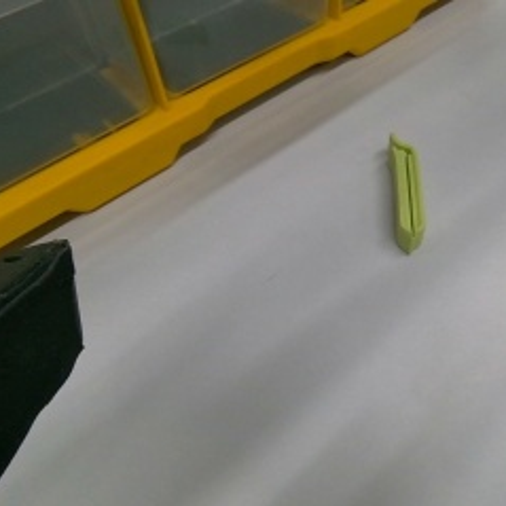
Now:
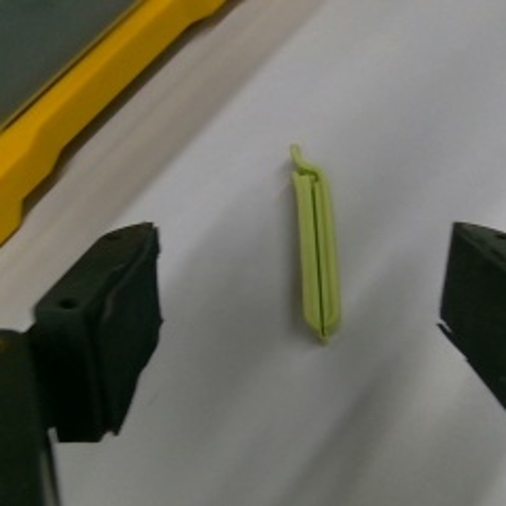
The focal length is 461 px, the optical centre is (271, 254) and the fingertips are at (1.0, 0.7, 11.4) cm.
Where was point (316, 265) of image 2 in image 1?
[408, 198]
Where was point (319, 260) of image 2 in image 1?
[409, 199]
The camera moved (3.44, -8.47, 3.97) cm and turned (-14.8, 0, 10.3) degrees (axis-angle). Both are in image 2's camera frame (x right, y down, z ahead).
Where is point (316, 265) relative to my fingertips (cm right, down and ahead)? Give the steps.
In image 1: (408, 198)
Lens distortion: small
Without the rotation = (408, 198) rotated by (14.8, 0, -10.3) degrees = (394, 45)
Shift in y = 45 − 265 = -220 px
Pixels from centre = 45 − 254 = -209 px
Depth = (focal length × move down − pixels from centre × move ahead) ÷ shift = (461 × (-8.47) − (-209) × 3.97) ÷ (-220) = (-3904.67 − (-829.73)) ÷ (-220) = -3074.94 ÷ (-220) = 14.0 cm
Right of the camera = (x − centre x) × depth ÷ focal length = (316 − 271) × 14.0 ÷ 461 = 1.4 cm
Down from the camera = (y − centre y) × depth ÷ focal length = (265 − 254) × 14.0 ÷ 461 = 0.3 cm
Offset = (right, down, depth) − fingertips = (1.4, 0.3, 14.0) − (1.0, 0.7, 11.4) = (0.4, -0.4, 2.6) cm
Is that point where the fingertips would close? no
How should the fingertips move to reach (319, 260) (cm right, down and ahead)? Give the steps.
In image 1: (409, 199)
Lens distortion: small
Without the rotation = (409, 199) rotated by (14.8, 0, -10.3) degrees = (395, 46)
Shift in y = 46 − 260 = -214 px
Pixels from centre = 46 − 254 = -208 px
Depth = (focal length × move down − pixels from centre × move ahead) ÷ shift = (461 × (-8.47) − (-208) × 3.97) ÷ (-214) = (-3904.67 − (-825.76)) ÷ (-214) = -3078.91 ÷ (-214) = 14.4 cm
Right of the camera = (x − centre x) × depth ÷ focal length = (319 − 271) × 14.4 ÷ 461 = 1.5 cm
Down from the camera = (y − centre y) × depth ÷ focal length = (260 − 254) × 14.4 ÷ 461 = 0.2 cm
Offset = (right, down, depth) − fingertips = (1.5, 0.2, 14.4) − (1.0, 0.7, 11.4) = (0.5, -0.5, 3.0) cm
Is that point where the fingertips would close? no
